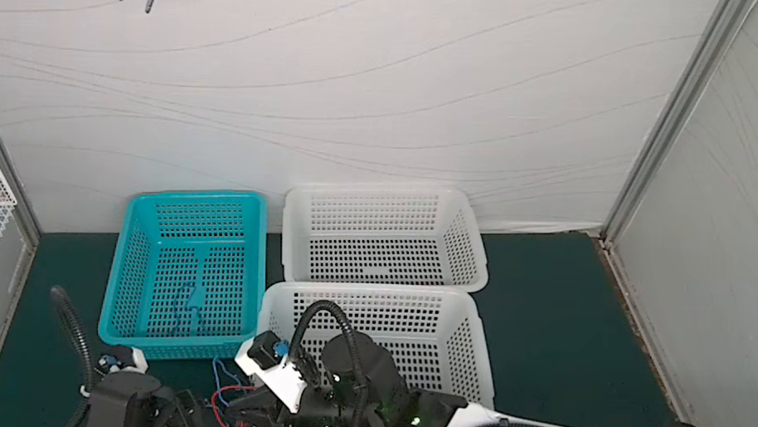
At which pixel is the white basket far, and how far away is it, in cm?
(419, 237), 123.3 cm
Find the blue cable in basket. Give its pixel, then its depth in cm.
(207, 299), 113.4 cm
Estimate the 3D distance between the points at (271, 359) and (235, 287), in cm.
51.7
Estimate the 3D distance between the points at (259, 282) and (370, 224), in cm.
31.4
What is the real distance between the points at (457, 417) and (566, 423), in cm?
10.0
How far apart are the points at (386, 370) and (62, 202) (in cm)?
84.8
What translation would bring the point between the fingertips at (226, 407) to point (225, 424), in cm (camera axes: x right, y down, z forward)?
-1.1, 3.7, 7.0
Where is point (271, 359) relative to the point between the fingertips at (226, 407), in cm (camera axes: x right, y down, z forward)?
6.0, -7.1, -9.8
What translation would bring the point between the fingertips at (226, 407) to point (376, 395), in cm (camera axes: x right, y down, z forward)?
16.8, -4.0, -14.8
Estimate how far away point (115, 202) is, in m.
1.19
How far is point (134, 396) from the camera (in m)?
0.59
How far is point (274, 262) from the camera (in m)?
1.07
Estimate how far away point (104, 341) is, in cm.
96.3
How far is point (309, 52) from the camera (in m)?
0.95
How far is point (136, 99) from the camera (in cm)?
105.7
